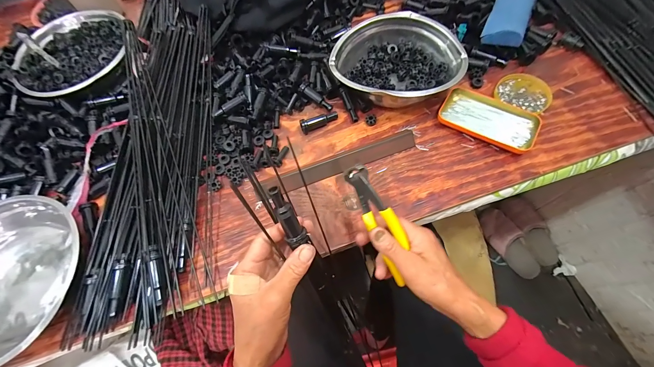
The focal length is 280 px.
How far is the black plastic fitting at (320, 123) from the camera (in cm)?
47.9
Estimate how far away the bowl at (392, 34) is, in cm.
48.0
